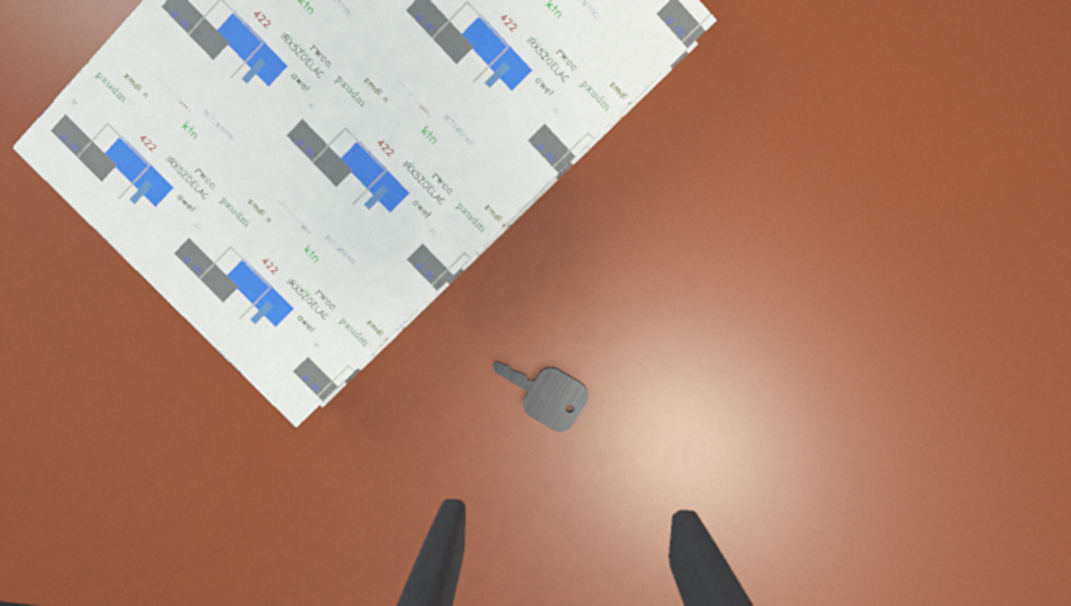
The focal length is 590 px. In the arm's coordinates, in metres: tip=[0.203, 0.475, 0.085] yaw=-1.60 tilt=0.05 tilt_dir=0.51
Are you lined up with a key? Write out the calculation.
Key: at (548, 395)
Where the gripper would land: (560, 388)
Error right in the picture ≈ -0.005 m
Error up in the picture ≈ -0.004 m
Picture right, in the arm's axes = (cos(yaw), sin(yaw)) = (cos(-1.60), sin(-1.60)) = (-0.029, -1.000)
Picture up, in the arm's axes = (-sin(yaw), cos(yaw)) = (1.000, -0.029)
Move = error right × picture right + error up × picture up = -0.005 × (-0.029, -1.000) + (-0.004) × (1.000, -0.029) = (-0.004, 0.005) m
Goal = tip + move = (0.203, 0.475) + (-0.004, 0.005) = (0.199, 0.480) m
Distance to move = √((-0.004)² + 0.005²) = 0.006 m
Lined up (within 0.02 m)? 0.006 < 0.02, so yes
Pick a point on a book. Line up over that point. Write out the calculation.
Book: at (336, 154)
Where the gripper would land: (560, 388)
Error right in the picture ≈ -0.093 m
Error up in the picture ≈ 0.095 m
Picture right, in the arm's axes = (cos(yaw), sin(yaw)) = (cos(-1.60), sin(-1.60)) = (-0.029, -1.000)
Picture up, in the arm's axes = (-sin(yaw), cos(yaw)) = (1.000, -0.029)
Move = error right × picture right + error up × picture up = -0.093 × (-0.029, -1.000) + 0.095 × (1.000, -0.029) = (0.098, 0.090) m
Goal = tip + move = (0.203, 0.475) + (0.098, 0.090) = (0.301, 0.565) m
Distance to move = √(0.098² + 0.090²) = 0.133 m
Lined up before moving (within 0.02 m)? 0.133 ≥ 0.02, so no
